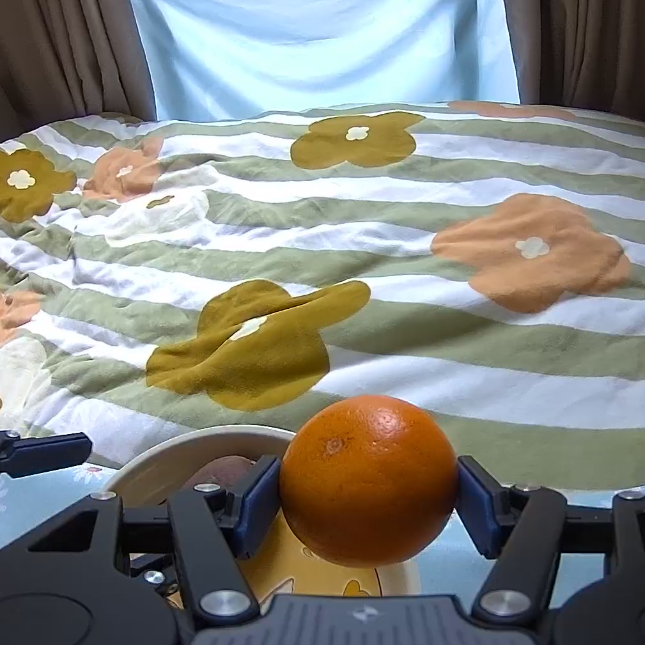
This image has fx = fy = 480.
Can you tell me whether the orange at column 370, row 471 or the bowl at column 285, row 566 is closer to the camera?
the orange
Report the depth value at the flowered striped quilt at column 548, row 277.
58.5 cm
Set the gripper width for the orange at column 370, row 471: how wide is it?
4.7 cm
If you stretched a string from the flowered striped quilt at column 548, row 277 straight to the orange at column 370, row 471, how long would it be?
54.3 cm
